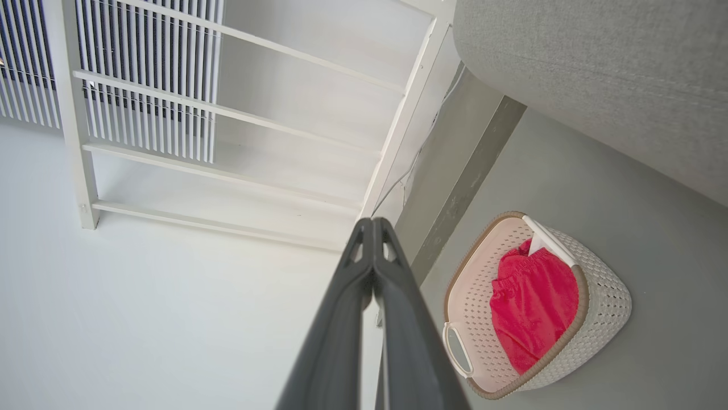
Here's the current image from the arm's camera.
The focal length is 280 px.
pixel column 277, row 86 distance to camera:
93 centimeters
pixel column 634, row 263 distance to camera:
39 centimeters
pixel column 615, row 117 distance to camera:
20 centimeters
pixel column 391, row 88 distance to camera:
76 centimeters
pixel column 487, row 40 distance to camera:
32 centimeters
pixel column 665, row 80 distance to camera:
15 centimeters
